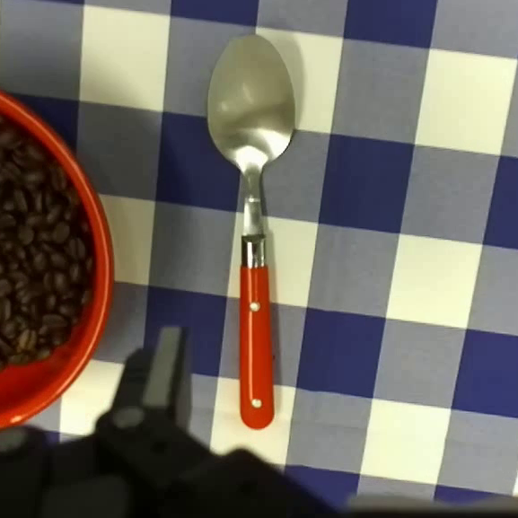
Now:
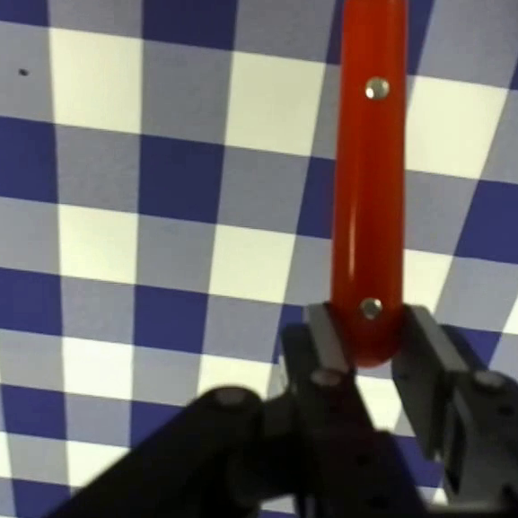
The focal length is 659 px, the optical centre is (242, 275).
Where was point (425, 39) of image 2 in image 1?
hidden
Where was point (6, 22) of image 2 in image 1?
out of view
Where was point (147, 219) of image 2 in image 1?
out of view
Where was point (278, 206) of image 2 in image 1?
out of view
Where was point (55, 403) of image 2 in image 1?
out of view
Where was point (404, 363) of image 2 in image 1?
on the gripper
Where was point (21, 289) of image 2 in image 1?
out of view
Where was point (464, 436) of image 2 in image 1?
on the gripper
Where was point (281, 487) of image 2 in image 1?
on the gripper
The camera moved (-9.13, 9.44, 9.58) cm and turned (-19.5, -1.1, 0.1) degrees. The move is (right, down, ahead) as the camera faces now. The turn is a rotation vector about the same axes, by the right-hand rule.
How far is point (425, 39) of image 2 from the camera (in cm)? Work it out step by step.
In image 1: hidden, so can't triangulate
Depth by eye ≈ 27.9 cm
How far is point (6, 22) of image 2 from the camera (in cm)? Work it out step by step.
In image 1: out of view, so can't triangulate
Depth by eye ≈ 28.7 cm
